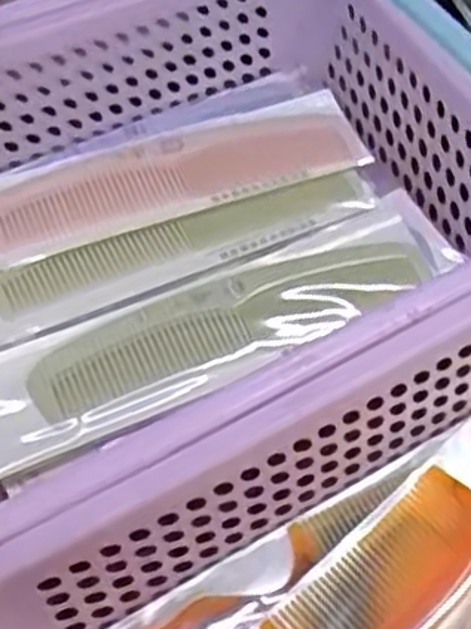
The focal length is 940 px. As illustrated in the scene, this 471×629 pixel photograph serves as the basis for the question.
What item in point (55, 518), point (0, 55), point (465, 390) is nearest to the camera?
point (55, 518)

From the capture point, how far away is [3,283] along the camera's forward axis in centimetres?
47.6

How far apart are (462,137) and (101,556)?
282 mm

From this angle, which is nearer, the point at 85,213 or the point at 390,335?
the point at 390,335

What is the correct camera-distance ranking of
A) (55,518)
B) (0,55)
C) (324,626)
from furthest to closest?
(0,55) → (324,626) → (55,518)

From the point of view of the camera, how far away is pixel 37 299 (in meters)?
0.472

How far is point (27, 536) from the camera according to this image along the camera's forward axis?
0.348 metres

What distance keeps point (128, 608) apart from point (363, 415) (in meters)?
0.128

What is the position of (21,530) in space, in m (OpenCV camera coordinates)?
(-0.078, 0.080, 0.349)

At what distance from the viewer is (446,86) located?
19.21 inches

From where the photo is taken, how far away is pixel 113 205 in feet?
1.639

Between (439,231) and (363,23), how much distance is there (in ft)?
0.408

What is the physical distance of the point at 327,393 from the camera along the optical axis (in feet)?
1.241

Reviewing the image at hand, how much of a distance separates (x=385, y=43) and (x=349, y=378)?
225 millimetres

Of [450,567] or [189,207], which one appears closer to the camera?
[450,567]

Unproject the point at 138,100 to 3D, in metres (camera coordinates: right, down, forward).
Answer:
(-0.055, -0.122, 0.544)

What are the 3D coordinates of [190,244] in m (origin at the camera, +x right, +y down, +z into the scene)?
(-0.023, -0.036, 0.492)

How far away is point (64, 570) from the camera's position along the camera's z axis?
0.355 meters

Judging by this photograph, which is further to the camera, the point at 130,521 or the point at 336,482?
the point at 336,482

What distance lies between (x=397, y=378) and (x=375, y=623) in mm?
105

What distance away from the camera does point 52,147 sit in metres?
0.536

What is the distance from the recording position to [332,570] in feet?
1.321

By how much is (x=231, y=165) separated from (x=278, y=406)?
7.21 inches
